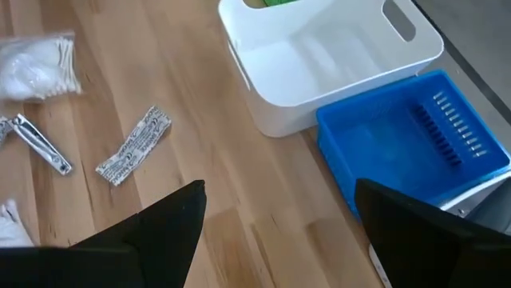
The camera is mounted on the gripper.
> What's the planar correction from the current tool axis to the white bin at column 320, row 50 in cm? Tell me briefly.
Translate 6.5 cm to the right and 5.1 cm up.
> Would the hand remain short of the white bin at column 320, row 50 following a 20 cm forward move along its axis?
Yes
> How far across, left or right, is the ribbed blue bin at column 405, row 136 from the jaws in cm? Reply in plain English.
15.3 cm to the right to line up with the ribbed blue bin at column 405, row 136.
> Compute the depth of the ribbed blue bin at column 405, row 136 in camera coordinates. Answer in cm. Use a full sentence.
The ribbed blue bin at column 405, row 136 sits about 29.4 cm away.
